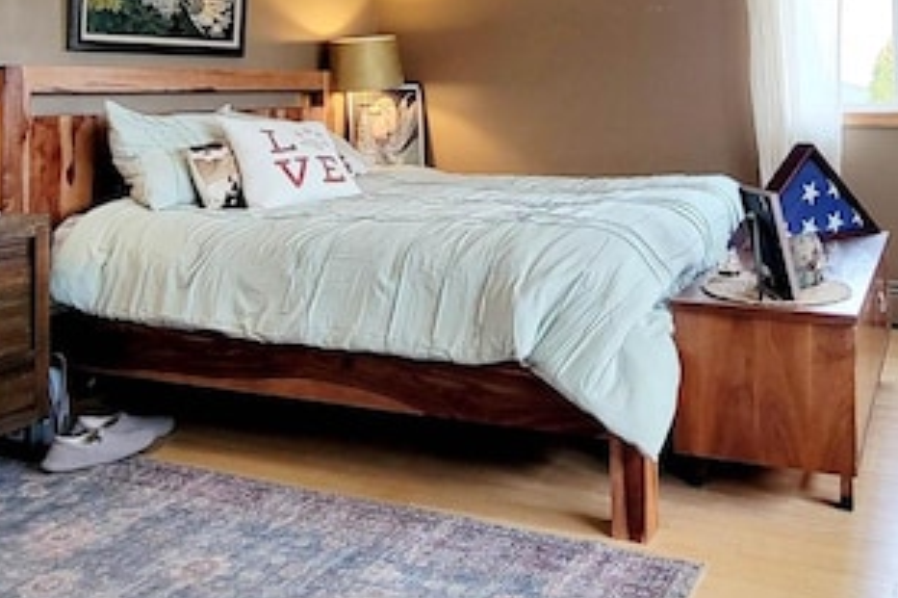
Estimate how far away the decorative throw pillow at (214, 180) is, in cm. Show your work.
Endpoints: (206, 142), (224, 210)
Real size ~ 25.7 cm
Size in pixels = sqrt((224 - 206)**2 + (210 - 142)**2) = 70 px
Focal length ~ 1010 px
Distance = focal length * real size / size in pixels = 1010 * 25.7 / 70 = 370.8 cm
